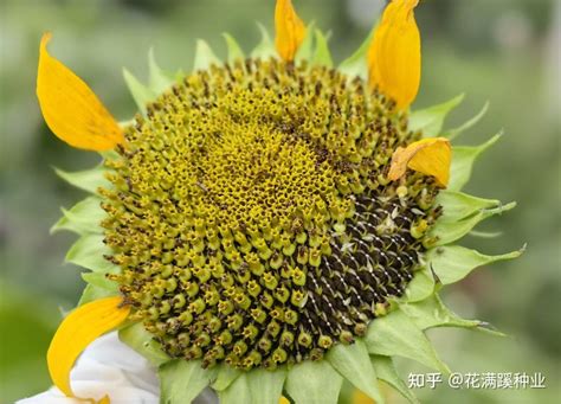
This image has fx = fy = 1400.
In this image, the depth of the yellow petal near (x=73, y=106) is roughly 671 mm.
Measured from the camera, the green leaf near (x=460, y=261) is 634 mm away.
